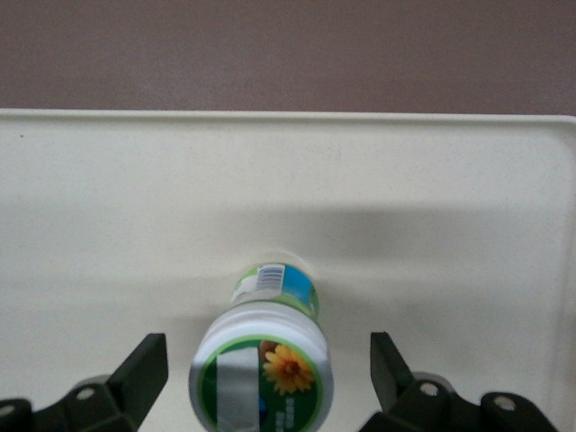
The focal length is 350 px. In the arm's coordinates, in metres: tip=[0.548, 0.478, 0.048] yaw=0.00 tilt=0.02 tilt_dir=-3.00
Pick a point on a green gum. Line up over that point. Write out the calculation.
Green gum: pixel (263, 360)
Where the gripper would land: (270, 335)
Gap right in the image ≈ 0.001 m
Gap up in the image ≈ 0.006 m (as if seen from straight overhead; perspective puts the point's pixel below the landing spot)
Image right, in the arm's axes = (cos(yaw), sin(yaw)) = (cos(0.00), sin(0.00)) = (1.000, 0.000)
Image up, in the arm's axes = (-sin(yaw), cos(yaw)) = (0.000, 1.000)
Move = gap right × image right + gap up × image up = 0.001 × (1.000, 0.000) + 0.006 × (0.000, 1.000) = (0.001, 0.006) m
Goal = tip + move = (0.548, 0.478) + (0.001, 0.006) = (0.549, 0.484) m
Length of the move = √(0.001² + 0.006²) = 0.006 m
Lined up to begin with (within 0.02 m)? 0.006 < 0.02, so yes
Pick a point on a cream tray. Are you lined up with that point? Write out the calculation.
Cream tray: pixel (432, 197)
Where the gripper would land: (270, 335)
Gap right in the image ≈ 0.090 m
Gap up in the image ≈ 0.056 m
Image right, in the arm's axes = (cos(yaw), sin(yaw)) = (cos(0.00), sin(0.00)) = (1.000, 0.000)
Image up, in the arm's axes = (-sin(yaw), cos(yaw)) = (0.000, 1.000)
Move = gap right × image right + gap up × image up = 0.090 × (1.000, 0.000) + 0.056 × (0.000, 1.000) = (0.090, 0.056) m
Goal = tip + move = (0.548, 0.478) + (0.090, 0.056) = (0.638, 0.534) m
Length of the move = √(0.090² + 0.056²) = 0.106 m
Lined up (within 0.02 m)? 0.106 ≥ 0.02, so no
